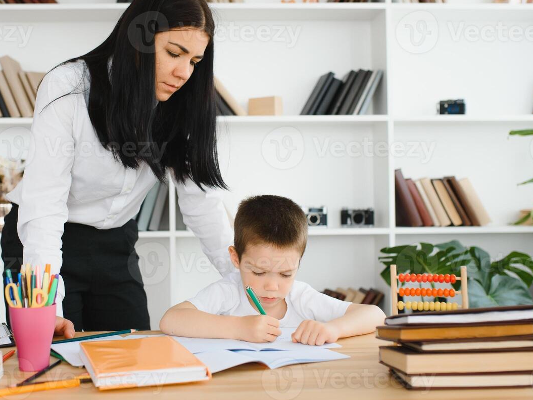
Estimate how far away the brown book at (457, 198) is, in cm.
296.7
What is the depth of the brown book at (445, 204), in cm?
296.7
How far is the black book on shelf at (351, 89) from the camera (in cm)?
295.7
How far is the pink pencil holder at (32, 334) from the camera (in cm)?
94.8
